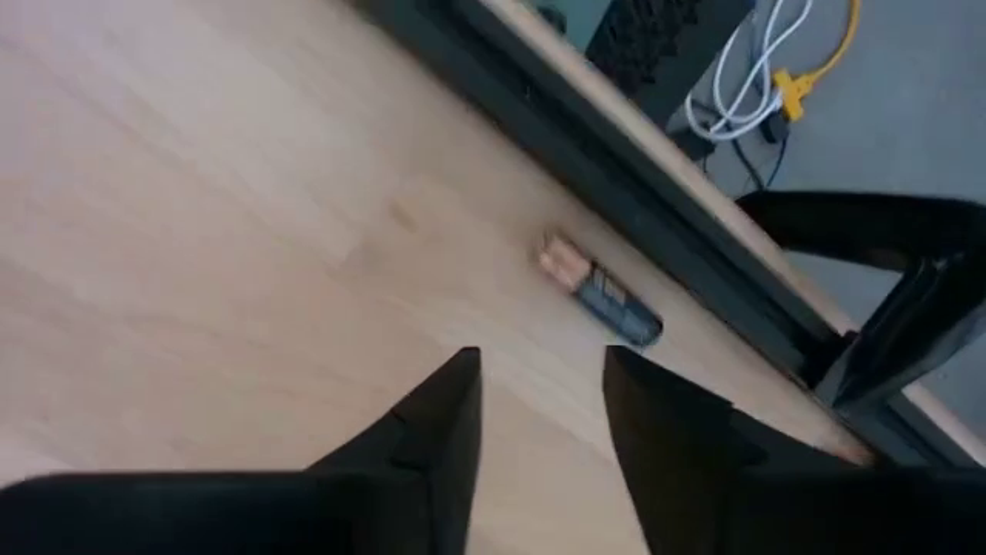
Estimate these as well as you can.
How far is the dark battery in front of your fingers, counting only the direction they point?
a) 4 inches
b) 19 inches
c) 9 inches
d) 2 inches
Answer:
d
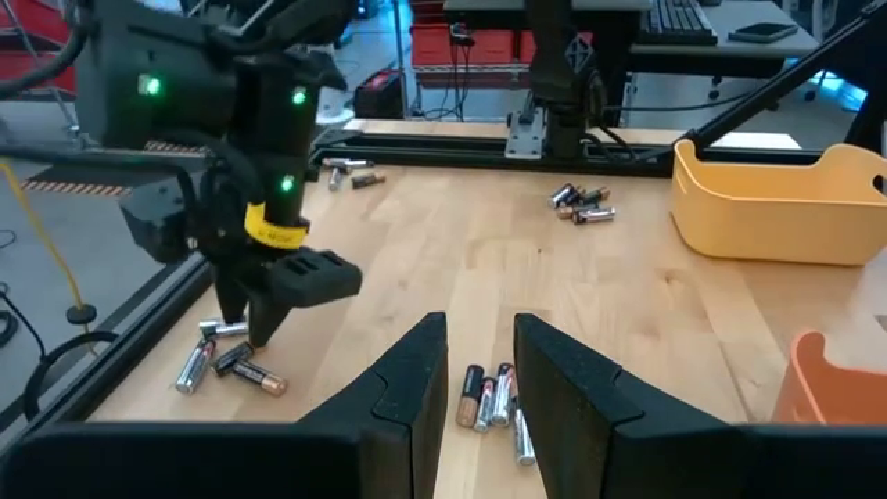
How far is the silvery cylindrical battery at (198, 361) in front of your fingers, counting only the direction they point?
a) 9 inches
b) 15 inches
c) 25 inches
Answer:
a
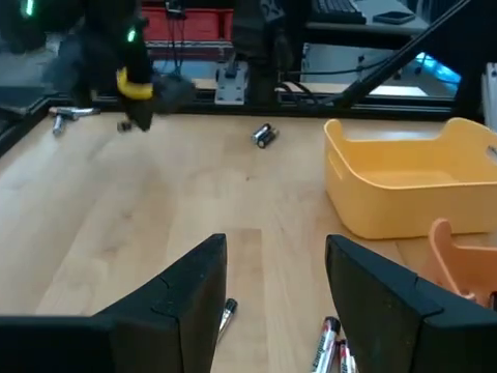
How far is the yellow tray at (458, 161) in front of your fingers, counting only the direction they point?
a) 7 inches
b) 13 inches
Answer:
b
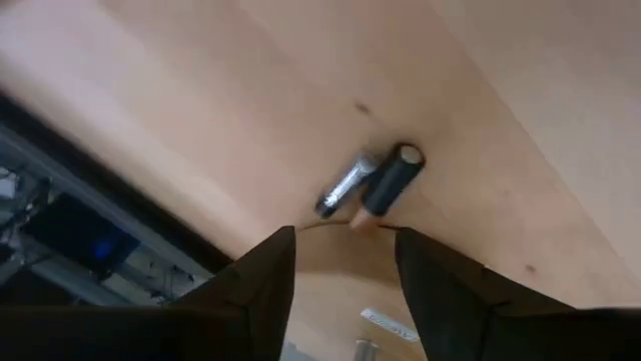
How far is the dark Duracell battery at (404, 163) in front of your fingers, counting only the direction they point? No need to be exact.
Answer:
1 inch
